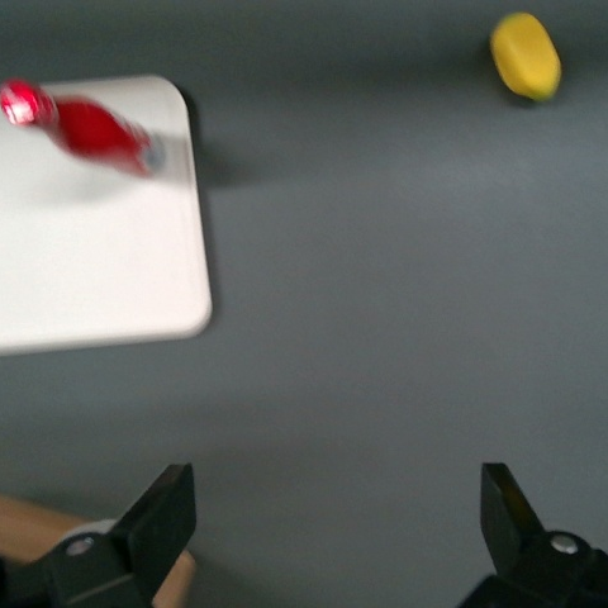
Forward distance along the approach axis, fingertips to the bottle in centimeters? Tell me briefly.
Still 24.8 centimetres.
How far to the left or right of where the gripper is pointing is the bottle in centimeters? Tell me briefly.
From here, 21.4 centimetres to the left.
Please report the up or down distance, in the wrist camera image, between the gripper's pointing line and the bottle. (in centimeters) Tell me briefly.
Nudge it 16.4 centimetres up.
